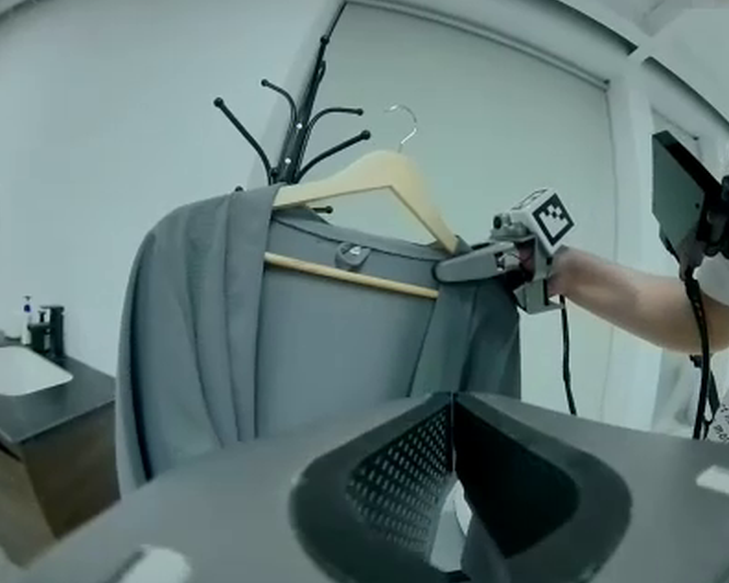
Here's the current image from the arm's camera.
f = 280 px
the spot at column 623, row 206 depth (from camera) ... 91 cm.
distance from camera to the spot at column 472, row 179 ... 97 cm.
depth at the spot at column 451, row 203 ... 98 cm.
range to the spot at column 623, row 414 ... 86 cm.
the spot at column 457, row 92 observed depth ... 97 cm.
